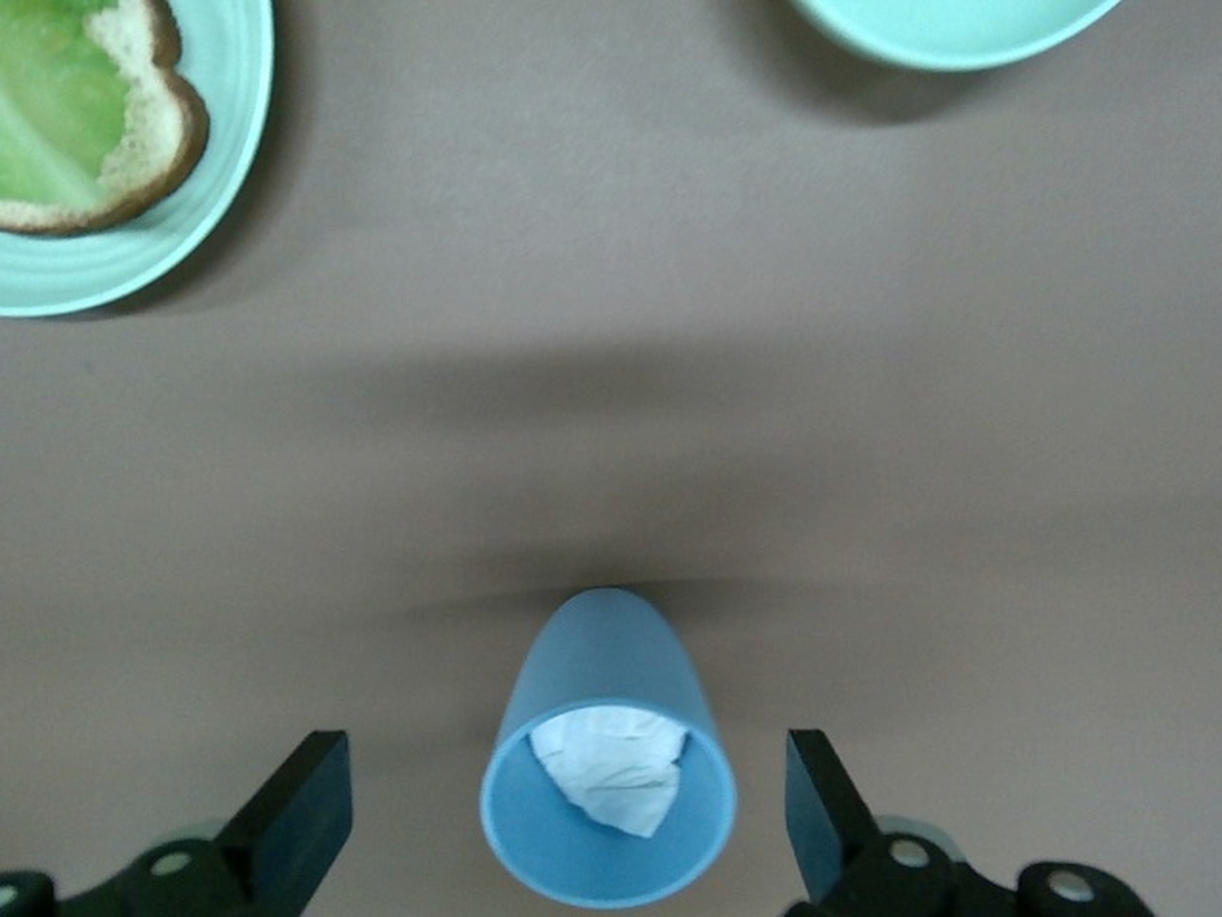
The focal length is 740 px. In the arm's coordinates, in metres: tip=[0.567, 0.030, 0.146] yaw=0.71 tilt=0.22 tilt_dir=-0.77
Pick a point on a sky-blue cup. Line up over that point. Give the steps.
Sky-blue cup: at (604, 650)
Spot straight below the gripper: (583, 505)
Gap right in the image: about 0.007 m
Gap up in the image: about -0.029 m
Image right, in the arm's axes = (cos(yaw), sin(yaw)) = (cos(0.71), sin(0.71)) = (0.758, 0.652)
Image up, in the arm's axes = (-sin(yaw), cos(yaw)) = (-0.652, 0.758)
Move = gap right * image right + gap up * image up = 0.007 * (0.758, 0.652) + (-0.029) * (-0.652, 0.758) = (0.024, -0.017) m
New position = tip + move = (0.567, 0.030) + (0.024, -0.017) = (0.591, 0.013) m
Distance to move = sqrt(0.024^2 + (-0.017)^2) = 0.029 m
Lined up to begin with (within 0.02 m)? 0.029 >= 0.02, so no
